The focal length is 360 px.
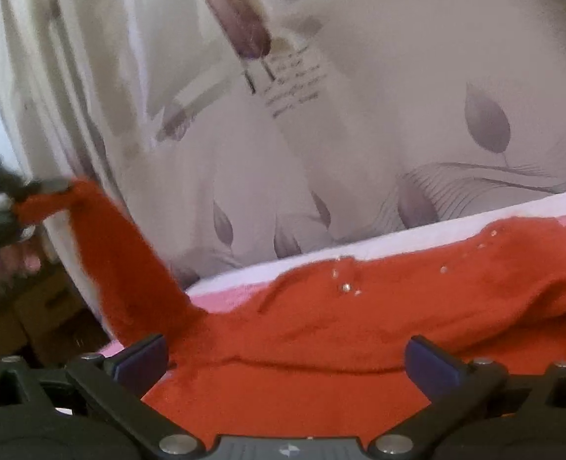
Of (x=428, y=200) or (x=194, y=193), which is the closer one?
(x=428, y=200)

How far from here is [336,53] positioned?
1.456 feet

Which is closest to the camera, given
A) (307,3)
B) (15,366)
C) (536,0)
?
(15,366)

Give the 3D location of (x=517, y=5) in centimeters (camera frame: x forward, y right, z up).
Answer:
(29.1, 26.1, 25.8)

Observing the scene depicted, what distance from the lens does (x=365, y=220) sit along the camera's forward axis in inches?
20.38

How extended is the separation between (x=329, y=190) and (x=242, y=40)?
24.5 cm

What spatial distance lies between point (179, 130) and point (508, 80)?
22.07 inches

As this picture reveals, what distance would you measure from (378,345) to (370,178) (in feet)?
0.967

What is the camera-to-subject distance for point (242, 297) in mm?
549

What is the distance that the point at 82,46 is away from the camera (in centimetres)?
63.2

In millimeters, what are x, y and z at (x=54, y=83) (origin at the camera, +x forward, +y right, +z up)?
(766, -593, 390)

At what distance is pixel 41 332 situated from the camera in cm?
91.8

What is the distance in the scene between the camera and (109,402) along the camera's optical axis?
0.213ft

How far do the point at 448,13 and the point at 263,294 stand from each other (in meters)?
0.399

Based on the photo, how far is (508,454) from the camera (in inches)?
1.77

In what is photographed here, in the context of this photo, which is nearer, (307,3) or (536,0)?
(536,0)

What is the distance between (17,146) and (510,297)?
1.403 m

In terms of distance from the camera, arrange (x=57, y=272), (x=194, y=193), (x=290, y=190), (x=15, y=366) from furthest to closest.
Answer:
(x=57, y=272)
(x=194, y=193)
(x=290, y=190)
(x=15, y=366)

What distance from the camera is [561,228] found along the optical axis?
24.0 cm

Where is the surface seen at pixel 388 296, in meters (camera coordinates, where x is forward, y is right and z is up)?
(0.306, 0.092, -0.057)

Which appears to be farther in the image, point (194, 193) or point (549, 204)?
point (194, 193)

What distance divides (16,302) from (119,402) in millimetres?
1160

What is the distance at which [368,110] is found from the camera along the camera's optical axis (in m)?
0.455
